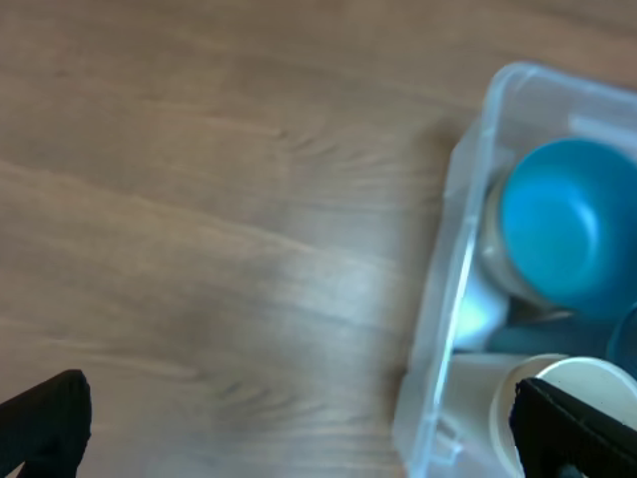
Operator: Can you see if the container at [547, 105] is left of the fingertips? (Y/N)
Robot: N
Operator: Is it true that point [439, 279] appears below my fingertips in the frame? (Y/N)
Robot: N
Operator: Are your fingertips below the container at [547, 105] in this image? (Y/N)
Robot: Y
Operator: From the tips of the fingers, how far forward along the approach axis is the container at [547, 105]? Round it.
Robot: 36 centimetres
